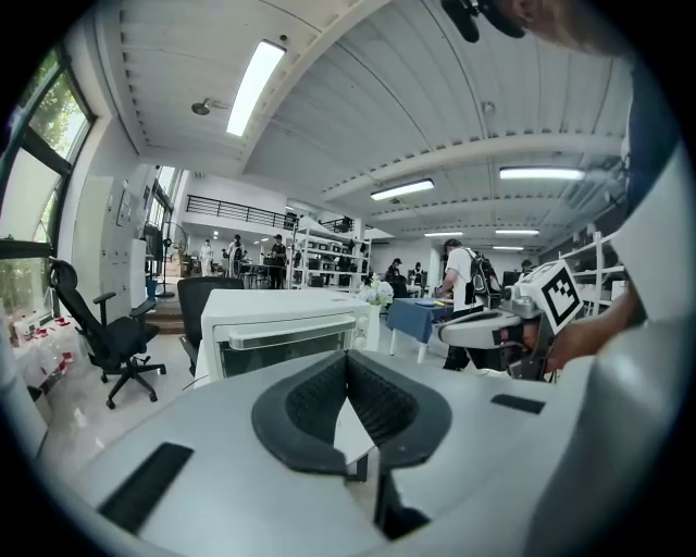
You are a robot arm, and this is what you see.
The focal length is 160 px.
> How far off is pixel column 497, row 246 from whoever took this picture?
About 162.9 inches
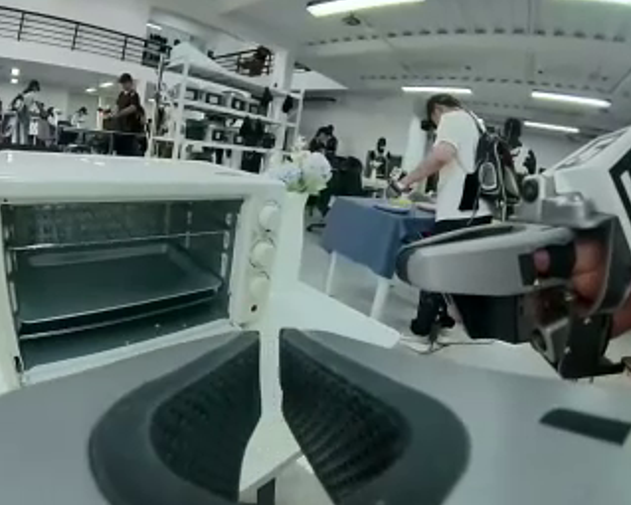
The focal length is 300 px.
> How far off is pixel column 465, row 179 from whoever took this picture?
About 57.8 inches
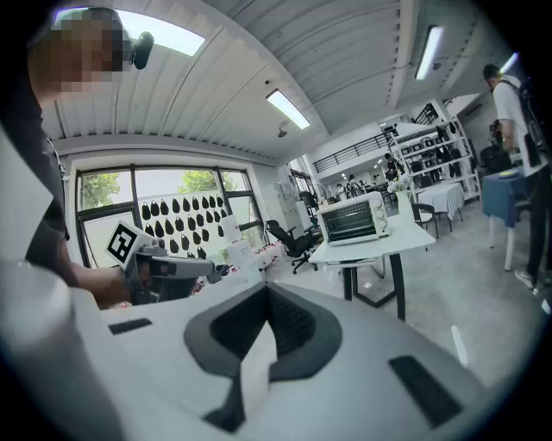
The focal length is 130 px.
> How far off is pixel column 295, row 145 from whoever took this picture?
About 140.6 inches
